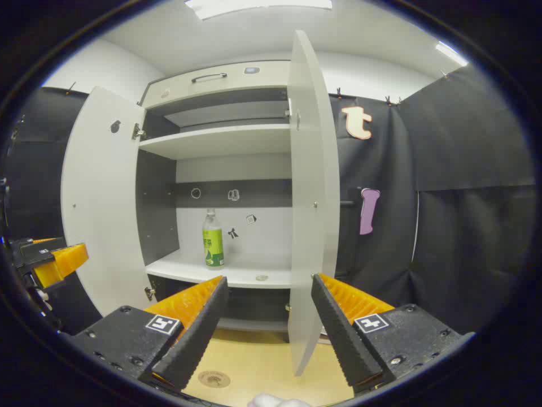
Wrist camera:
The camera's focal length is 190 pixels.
What's the distance to point <180, 195> from the camera position?
a: 41.8 cm
b: 68.2 cm
c: 25.6 cm
b
Seen from the camera, which is farther off, point <389, 123> or point <157, 219>?
a: point <157, 219>
b: point <389, 123>
b
Q: distance between point <389, 123> and point <152, 147>?
a: 121.6 cm
b: 210.3 cm
a
Estimate depth: point <152, 147>.
a: 45.3 cm
b: 89.3 cm
a
the depth at point <169, 130>?
a: 26.9 cm
b: 58.4 cm
b
